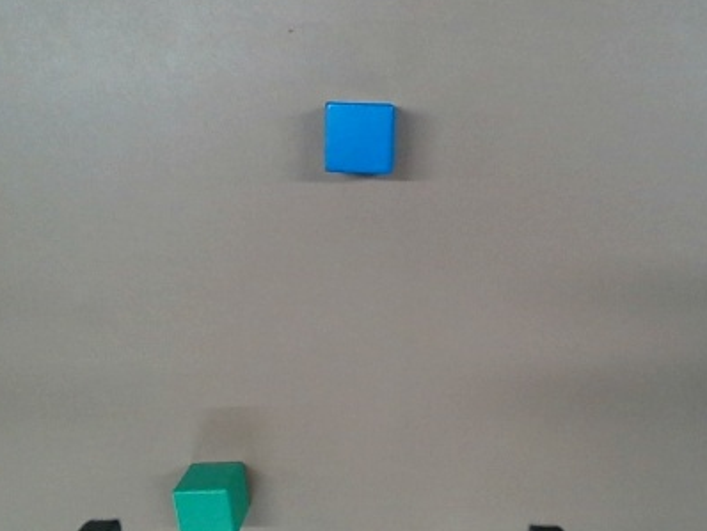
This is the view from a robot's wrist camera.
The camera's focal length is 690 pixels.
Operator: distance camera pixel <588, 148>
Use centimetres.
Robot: It's roughly 53 centimetres from the lens.
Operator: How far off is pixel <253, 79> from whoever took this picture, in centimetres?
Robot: About 55 centimetres from the camera.
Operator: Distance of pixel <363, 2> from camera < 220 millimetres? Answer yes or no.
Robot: No.
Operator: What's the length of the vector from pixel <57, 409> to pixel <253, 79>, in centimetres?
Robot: That's roughly 34 centimetres.
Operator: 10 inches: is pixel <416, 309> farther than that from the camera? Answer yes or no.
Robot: Yes.
